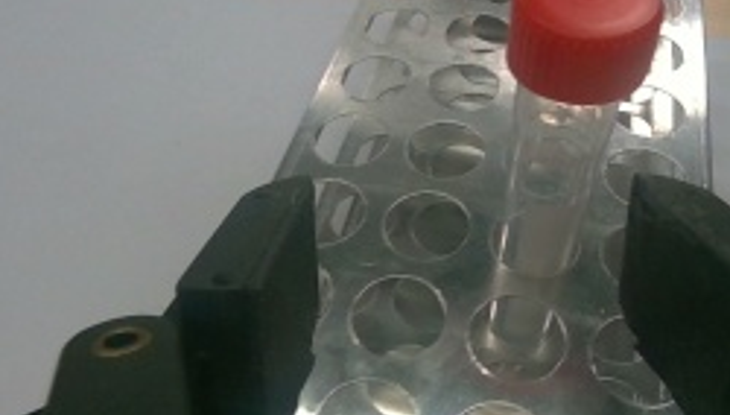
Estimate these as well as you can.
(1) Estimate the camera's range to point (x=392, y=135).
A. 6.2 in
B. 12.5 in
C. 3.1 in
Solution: A
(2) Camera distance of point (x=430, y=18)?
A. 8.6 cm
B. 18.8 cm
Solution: B
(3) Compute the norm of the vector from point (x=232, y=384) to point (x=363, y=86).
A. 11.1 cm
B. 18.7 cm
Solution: A
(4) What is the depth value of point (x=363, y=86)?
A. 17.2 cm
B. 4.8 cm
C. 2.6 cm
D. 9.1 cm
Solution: A
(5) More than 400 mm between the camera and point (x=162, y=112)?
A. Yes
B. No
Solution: B
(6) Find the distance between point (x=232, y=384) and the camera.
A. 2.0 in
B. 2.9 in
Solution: B
